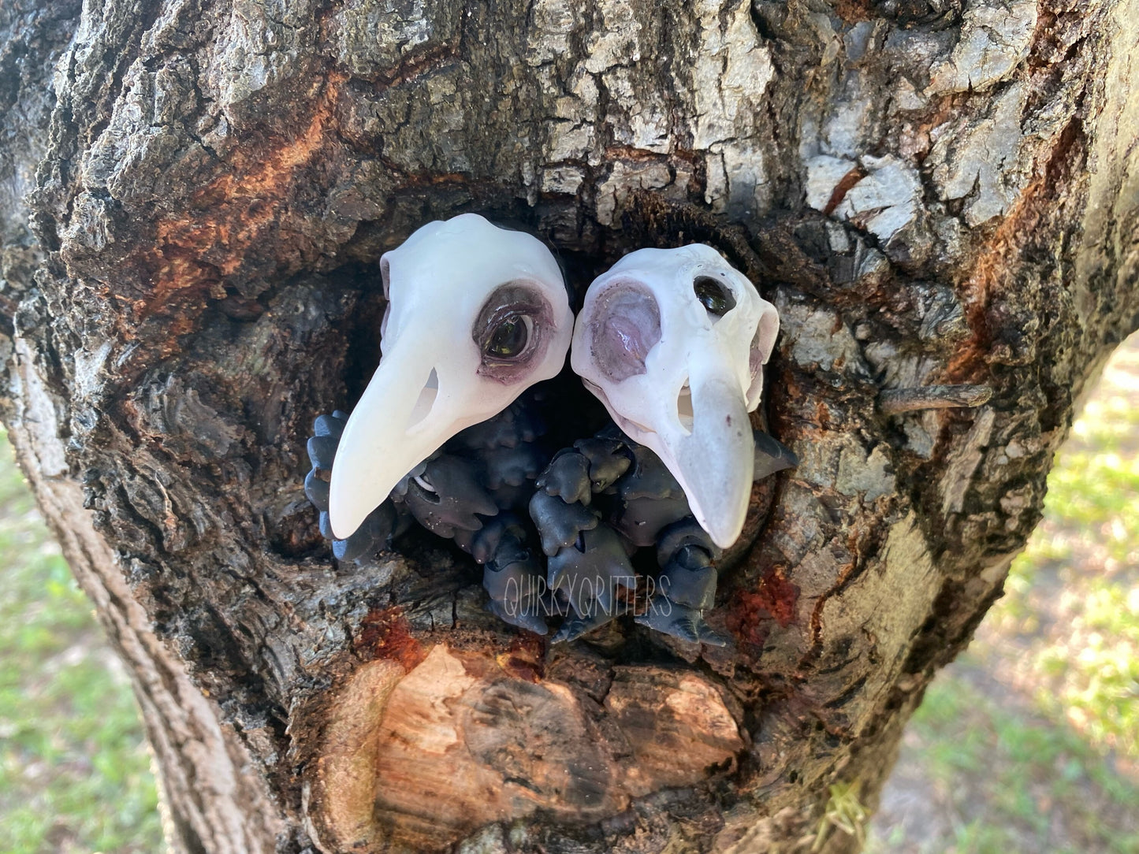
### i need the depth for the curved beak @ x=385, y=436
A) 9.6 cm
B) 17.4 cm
B

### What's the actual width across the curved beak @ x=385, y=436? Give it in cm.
1.5 cm

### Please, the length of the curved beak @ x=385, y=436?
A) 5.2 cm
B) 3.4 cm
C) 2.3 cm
B

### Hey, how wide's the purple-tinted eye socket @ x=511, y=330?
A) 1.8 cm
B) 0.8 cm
A

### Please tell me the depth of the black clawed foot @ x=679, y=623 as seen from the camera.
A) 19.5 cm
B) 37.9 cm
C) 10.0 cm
A

